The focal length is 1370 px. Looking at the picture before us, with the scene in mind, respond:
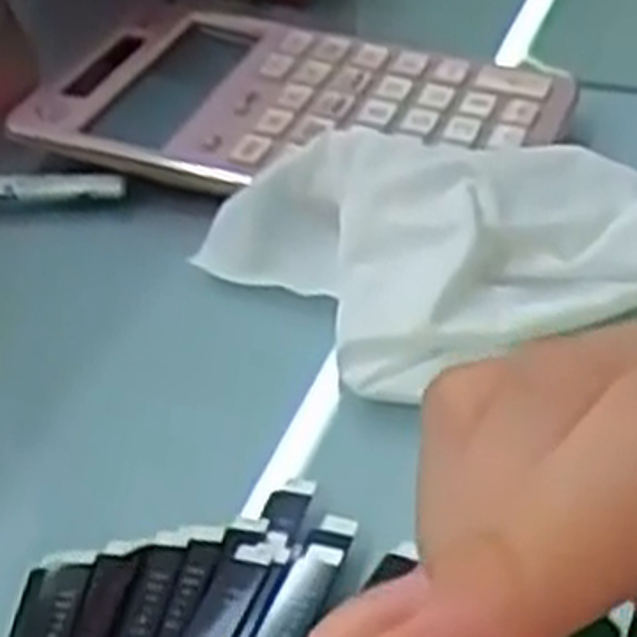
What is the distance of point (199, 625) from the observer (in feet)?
0.98

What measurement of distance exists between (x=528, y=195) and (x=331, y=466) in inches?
4.44

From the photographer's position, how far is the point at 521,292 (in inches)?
15.56

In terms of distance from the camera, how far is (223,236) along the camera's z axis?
16.68 inches

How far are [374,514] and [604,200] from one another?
0.13 m

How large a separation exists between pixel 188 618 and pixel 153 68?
289 millimetres

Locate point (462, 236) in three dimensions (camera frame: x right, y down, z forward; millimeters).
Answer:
(41, -24, 392)

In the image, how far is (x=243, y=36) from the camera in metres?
0.53

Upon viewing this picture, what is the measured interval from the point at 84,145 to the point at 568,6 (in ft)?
0.87

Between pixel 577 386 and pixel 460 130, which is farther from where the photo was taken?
pixel 460 130

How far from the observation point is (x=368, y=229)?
0.41m

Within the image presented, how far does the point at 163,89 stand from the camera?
21.28 inches

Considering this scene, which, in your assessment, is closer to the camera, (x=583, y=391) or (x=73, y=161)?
(x=583, y=391)

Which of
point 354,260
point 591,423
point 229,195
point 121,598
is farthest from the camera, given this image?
point 229,195

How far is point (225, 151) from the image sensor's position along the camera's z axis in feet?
1.48

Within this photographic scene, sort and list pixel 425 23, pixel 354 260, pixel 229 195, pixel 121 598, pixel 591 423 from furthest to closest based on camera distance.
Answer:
pixel 425 23 → pixel 229 195 → pixel 354 260 → pixel 121 598 → pixel 591 423

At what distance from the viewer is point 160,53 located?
0.53 metres

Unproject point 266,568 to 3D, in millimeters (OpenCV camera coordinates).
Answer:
(-12, 58, 313)

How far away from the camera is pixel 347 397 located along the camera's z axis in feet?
1.20

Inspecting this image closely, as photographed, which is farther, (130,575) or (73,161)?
(73,161)

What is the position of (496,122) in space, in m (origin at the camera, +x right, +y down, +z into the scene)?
(0.060, -0.066, 0.463)

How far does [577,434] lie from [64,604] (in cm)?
19.2

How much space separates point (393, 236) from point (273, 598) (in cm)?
13.4
